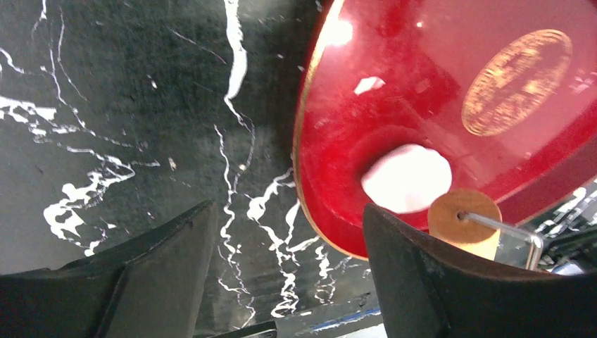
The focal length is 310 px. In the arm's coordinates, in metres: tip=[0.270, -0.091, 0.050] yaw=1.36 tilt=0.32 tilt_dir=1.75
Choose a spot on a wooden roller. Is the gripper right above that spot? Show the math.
Wooden roller: at (471, 236)
Spot straight below the gripper: (270, 160)
Offset right in the picture ≈ 0.072 m
Offset up in the picture ≈ 0.004 m
Picture right, in the arm's axes = (cos(yaw), sin(yaw)) = (cos(1.36), sin(1.36)) = (0.209, 0.978)
Picture up, in the arm's axes = (-sin(yaw), cos(yaw)) = (-0.978, 0.209)
Move = offset right · picture right + offset up · picture up = 0.072 · (0.209, 0.978) + 0.004 · (-0.978, 0.209) = (0.011, 0.071) m
Goal = tip + move = (0.270, -0.091) + (0.011, 0.071) = (0.281, -0.020) m
Distance to move = √(0.011² + 0.071²) = 0.072 m
Lined up (within 0.02 m)? 0.072 ≥ 0.02, so no
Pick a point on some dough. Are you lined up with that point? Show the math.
Dough: at (407, 179)
Spot straight below the gripper: (270, 160)
Offset right in the picture ≈ 0.084 m
Offset up in the picture ≈ -0.019 m
Picture right, in the arm's axes = (cos(yaw), sin(yaw)) = (cos(1.36), sin(1.36)) = (0.209, 0.978)
Picture up, in the arm's axes = (-sin(yaw), cos(yaw)) = (-0.978, 0.209)
Move = offset right · picture right + offset up · picture up = 0.084 · (0.209, 0.978) + (-0.019) · (-0.978, 0.209) = (0.036, 0.078) m
Goal = tip + move = (0.270, -0.091) + (0.036, 0.078) = (0.306, -0.013) m
Distance to move = √(0.036² + 0.078²) = 0.086 m
Lined up (within 0.02 m)? 0.086 ≥ 0.02, so no
